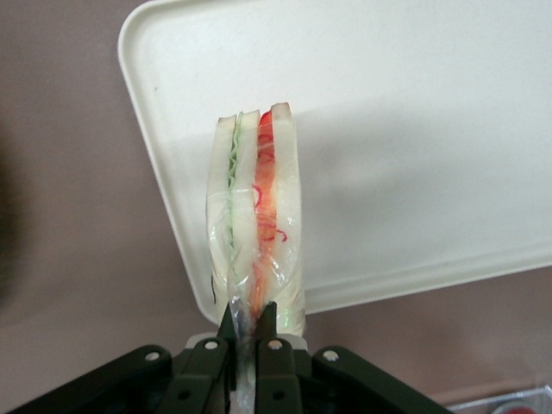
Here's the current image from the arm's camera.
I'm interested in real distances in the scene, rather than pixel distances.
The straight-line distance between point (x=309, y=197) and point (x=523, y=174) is 19cm.
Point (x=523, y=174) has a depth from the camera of 29cm.
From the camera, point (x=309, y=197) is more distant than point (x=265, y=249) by 13cm.
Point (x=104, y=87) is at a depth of 25cm.
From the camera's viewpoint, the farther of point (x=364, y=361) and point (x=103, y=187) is point (x=103, y=187).
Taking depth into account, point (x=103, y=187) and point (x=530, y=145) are 36cm apart.
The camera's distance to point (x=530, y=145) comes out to 28cm.
